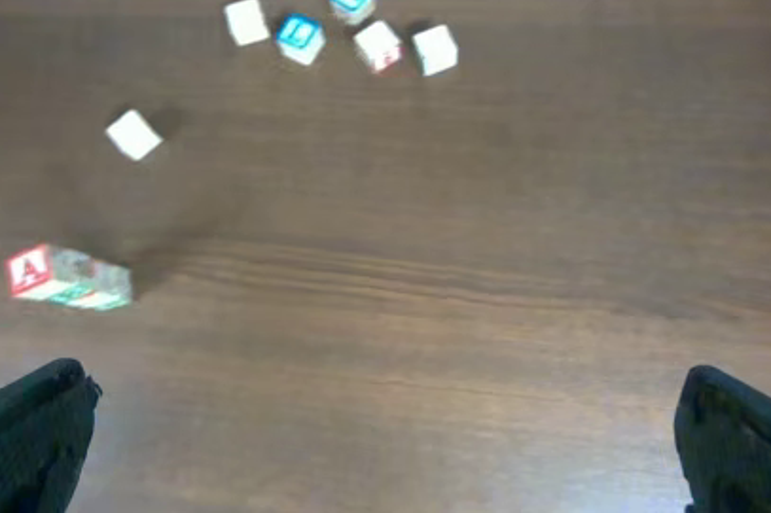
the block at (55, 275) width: 0.041 meters
